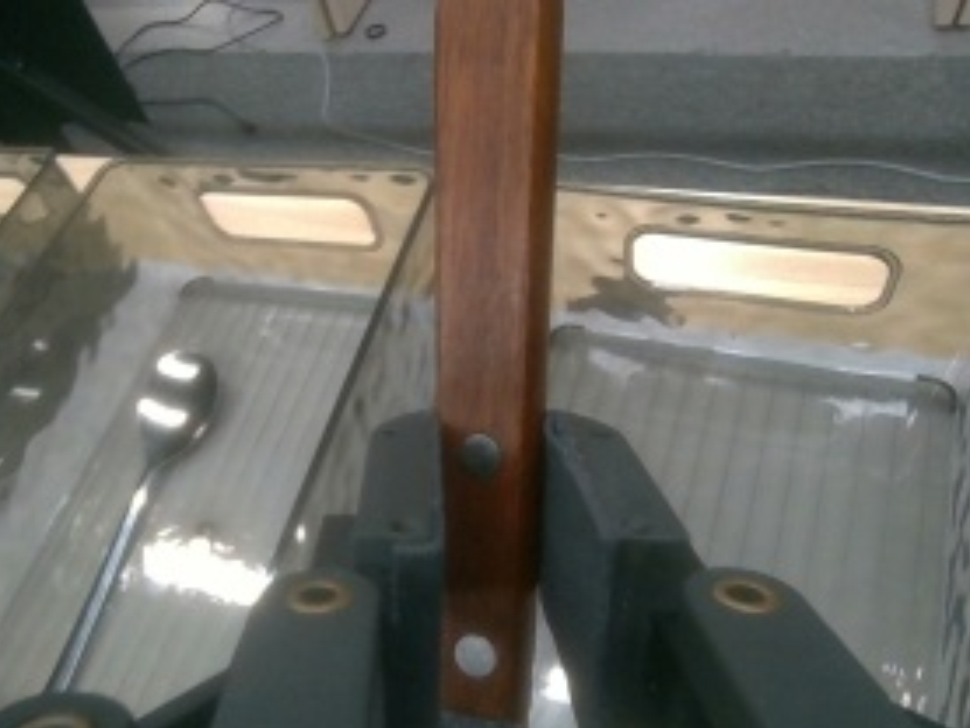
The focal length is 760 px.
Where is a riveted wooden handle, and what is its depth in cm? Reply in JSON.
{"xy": [499, 36], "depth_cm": 7.9}
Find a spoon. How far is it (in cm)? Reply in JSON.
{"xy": [180, 400], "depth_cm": 31.7}
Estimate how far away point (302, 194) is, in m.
0.31
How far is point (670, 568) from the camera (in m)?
0.07
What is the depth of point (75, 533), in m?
0.32
